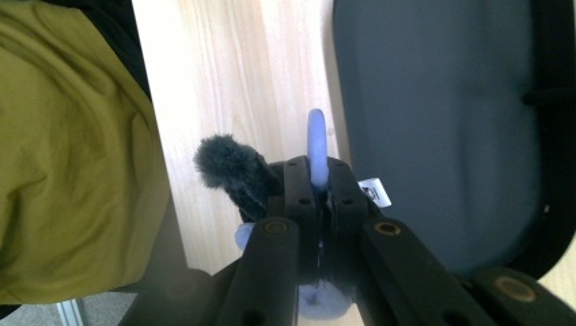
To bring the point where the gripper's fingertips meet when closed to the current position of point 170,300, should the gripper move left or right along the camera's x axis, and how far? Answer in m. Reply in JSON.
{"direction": "left", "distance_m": 0.030}

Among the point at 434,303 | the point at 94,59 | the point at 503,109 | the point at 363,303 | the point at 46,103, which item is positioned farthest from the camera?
the point at 94,59

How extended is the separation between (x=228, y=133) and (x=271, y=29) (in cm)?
9.3

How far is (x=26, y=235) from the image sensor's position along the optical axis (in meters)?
0.302

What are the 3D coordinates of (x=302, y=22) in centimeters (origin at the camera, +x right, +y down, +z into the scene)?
(1.2, -11.3, 23.6)

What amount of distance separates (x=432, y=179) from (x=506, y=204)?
2.45 inches

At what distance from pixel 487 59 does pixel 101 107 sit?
350 mm

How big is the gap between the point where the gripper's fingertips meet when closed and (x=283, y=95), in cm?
15.0

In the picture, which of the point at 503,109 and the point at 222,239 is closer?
the point at 503,109

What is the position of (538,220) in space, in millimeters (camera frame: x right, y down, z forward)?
(204, 47, 238)

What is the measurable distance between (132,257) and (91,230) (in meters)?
0.058

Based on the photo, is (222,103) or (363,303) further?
(222,103)

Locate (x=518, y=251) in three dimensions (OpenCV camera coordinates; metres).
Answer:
(0.193, 0.075, 0.245)

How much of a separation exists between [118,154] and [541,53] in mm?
381

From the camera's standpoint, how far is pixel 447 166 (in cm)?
24.1

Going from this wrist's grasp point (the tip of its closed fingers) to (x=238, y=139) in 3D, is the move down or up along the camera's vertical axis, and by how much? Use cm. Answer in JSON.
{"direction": "up", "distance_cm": 2.7}

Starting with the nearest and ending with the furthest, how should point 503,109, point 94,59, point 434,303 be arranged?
point 434,303, point 503,109, point 94,59

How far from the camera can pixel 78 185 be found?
30.8cm

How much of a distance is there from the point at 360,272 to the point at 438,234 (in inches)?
8.22

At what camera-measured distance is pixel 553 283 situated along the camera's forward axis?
252mm

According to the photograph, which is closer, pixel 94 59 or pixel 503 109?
pixel 503 109

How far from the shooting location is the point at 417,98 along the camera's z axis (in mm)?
235

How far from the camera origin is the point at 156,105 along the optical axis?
26.0 cm

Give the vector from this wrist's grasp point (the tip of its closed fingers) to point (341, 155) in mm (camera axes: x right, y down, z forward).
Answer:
(37, -13, 139)

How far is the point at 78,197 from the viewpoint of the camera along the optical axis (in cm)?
31.0

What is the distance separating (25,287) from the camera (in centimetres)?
34.9

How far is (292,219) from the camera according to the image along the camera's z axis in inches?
3.09
